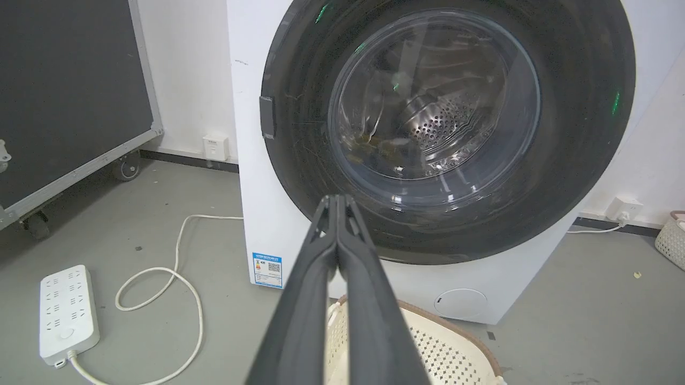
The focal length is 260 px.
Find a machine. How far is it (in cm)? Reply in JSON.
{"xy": [448, 108], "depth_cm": 41.6}
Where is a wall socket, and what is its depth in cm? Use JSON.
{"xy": [624, 205], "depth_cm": 95.8}
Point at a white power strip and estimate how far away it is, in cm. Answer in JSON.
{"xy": [70, 332], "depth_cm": 50.5}
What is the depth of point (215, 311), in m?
0.611
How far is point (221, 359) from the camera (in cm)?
52.5
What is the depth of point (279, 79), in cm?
36.4
